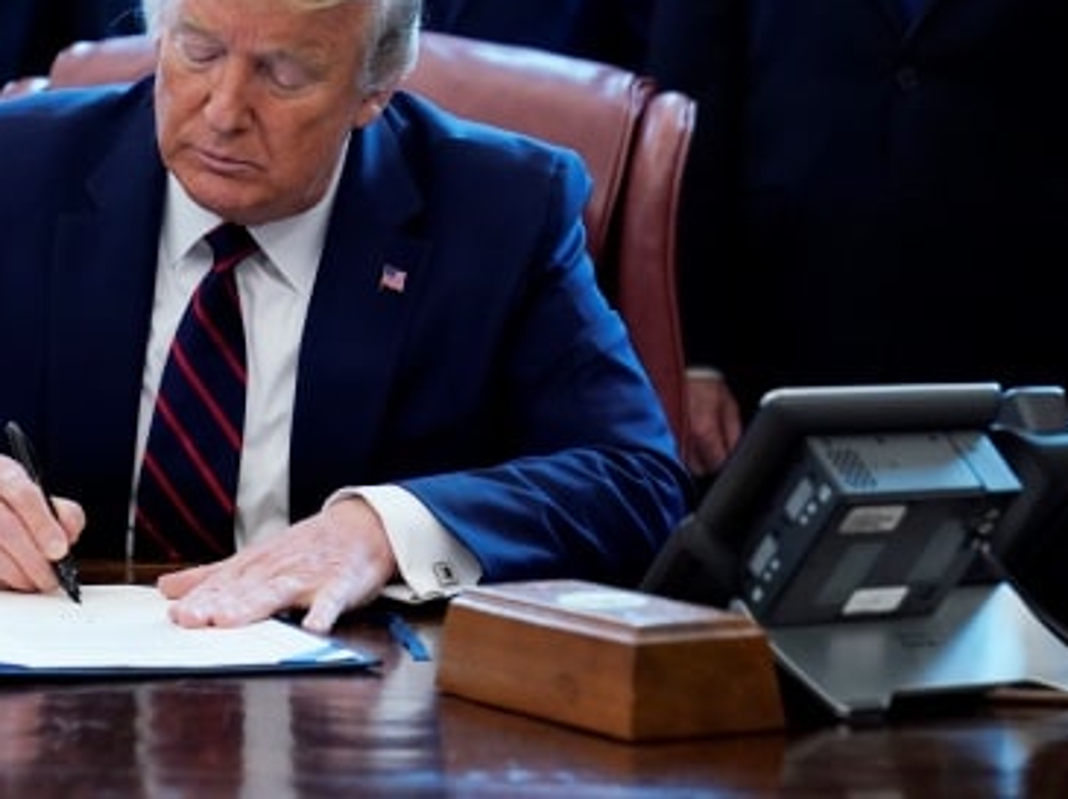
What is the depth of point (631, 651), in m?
2.143
